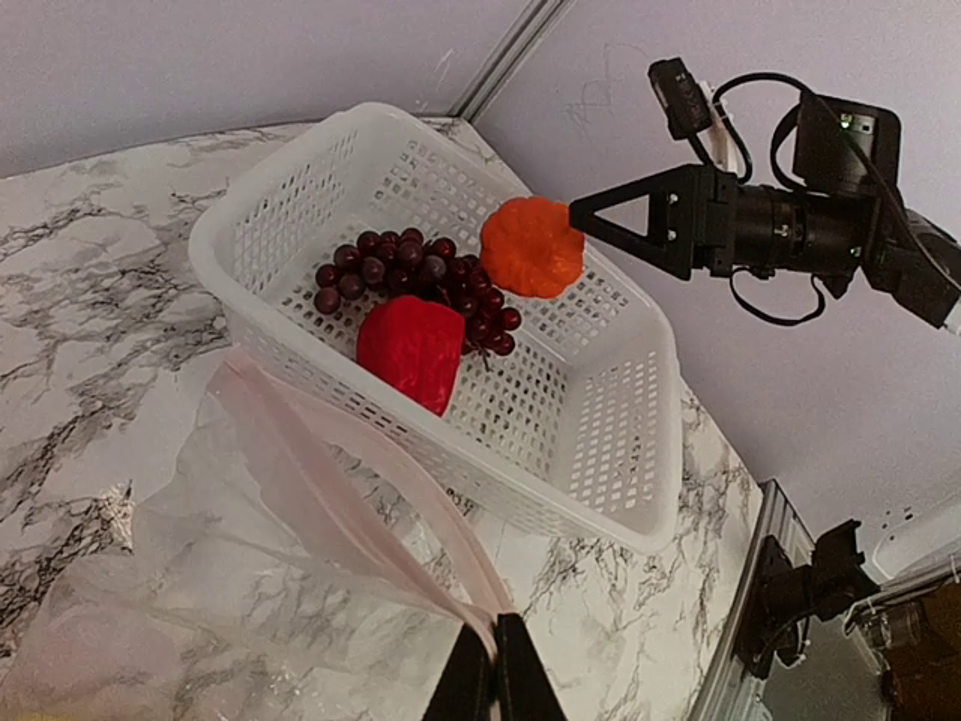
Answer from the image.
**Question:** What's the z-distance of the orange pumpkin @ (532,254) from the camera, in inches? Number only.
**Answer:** 13.9

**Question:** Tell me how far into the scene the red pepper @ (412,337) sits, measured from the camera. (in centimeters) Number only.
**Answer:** 32.0

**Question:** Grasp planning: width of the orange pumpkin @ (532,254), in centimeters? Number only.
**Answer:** 7.4

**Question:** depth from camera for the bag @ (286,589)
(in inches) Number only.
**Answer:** 10.2

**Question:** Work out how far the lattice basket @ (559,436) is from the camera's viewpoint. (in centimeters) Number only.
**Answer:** 44.4

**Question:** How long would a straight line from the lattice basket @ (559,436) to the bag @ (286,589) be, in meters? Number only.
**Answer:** 0.267

